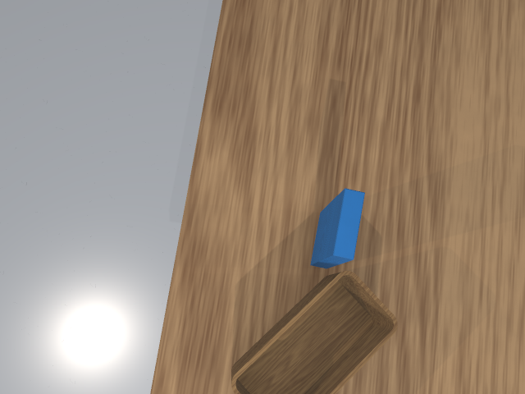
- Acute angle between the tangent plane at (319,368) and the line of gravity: 90 degrees
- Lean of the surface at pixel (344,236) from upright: 90 degrees
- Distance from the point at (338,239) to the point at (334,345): 0.17 m
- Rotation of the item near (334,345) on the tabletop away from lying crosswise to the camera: 43 degrees
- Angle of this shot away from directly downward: 12 degrees
